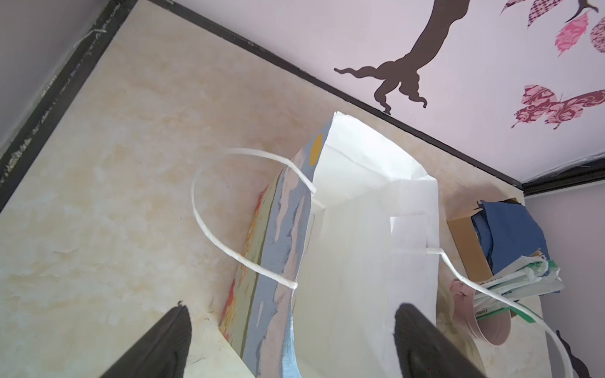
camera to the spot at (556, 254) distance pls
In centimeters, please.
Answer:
Roughly 77.3 cm
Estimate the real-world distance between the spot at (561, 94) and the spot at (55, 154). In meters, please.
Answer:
Roughly 0.953 m
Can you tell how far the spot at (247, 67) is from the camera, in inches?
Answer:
Roughly 20.4 in
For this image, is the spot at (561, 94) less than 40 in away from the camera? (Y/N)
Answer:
Y
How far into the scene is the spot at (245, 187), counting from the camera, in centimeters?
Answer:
Roughly 45.6 cm
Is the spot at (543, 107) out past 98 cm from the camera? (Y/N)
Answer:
N
